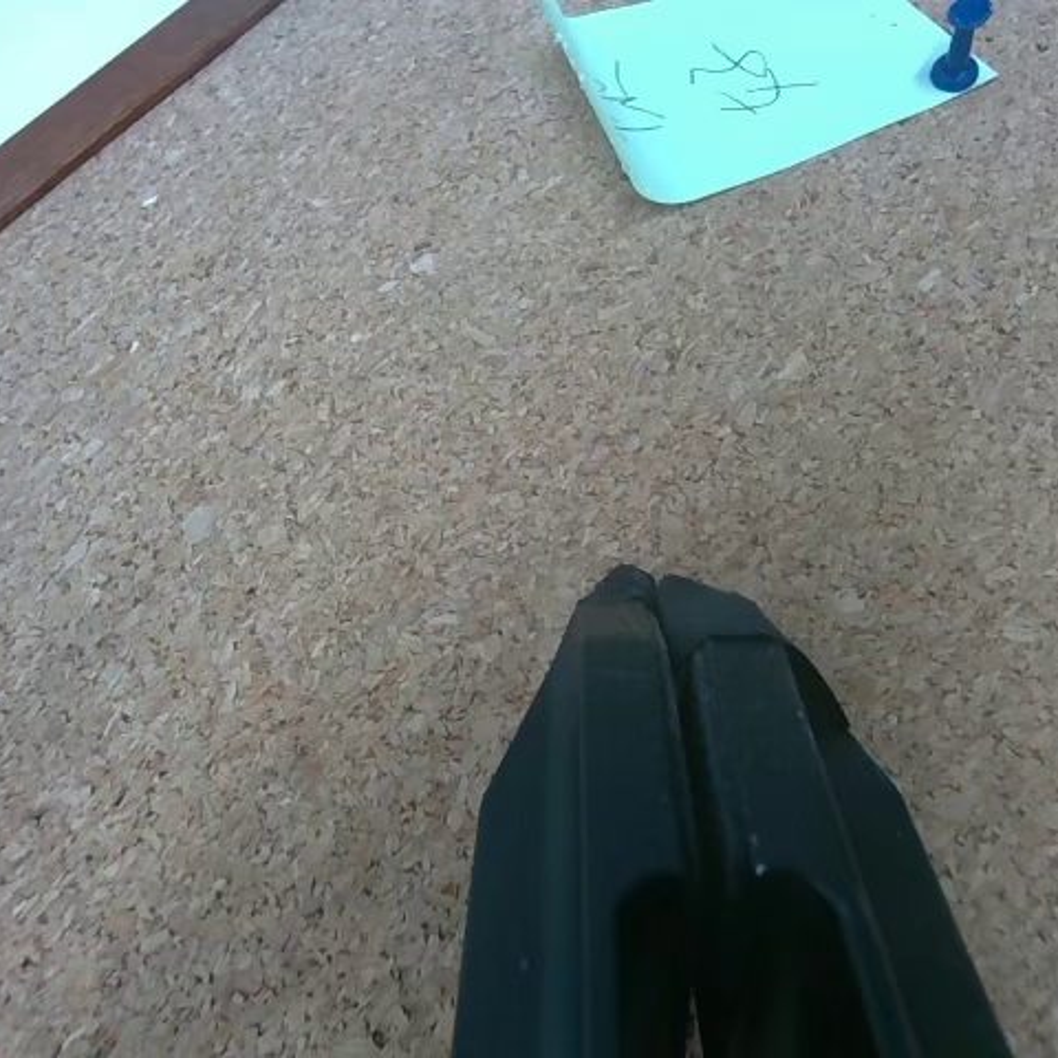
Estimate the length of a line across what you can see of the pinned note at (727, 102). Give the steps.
Actual size ≈ 6.0 cm
Edges: (589, 102), (944, 102)
Size in pixels = 944 − 589 = 355 px
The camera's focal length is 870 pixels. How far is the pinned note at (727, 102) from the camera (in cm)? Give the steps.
Distance = focal length × actual size / size in pixels = 870 × 6.0 / 355 = 14.7 cm
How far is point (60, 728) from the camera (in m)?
0.11
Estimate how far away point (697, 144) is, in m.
0.14
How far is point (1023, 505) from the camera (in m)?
0.11
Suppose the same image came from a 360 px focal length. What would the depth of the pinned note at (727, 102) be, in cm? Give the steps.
Distance = focal length × actual size / size in pixels = 360 × 6.0 / 355 = 6.1 cm
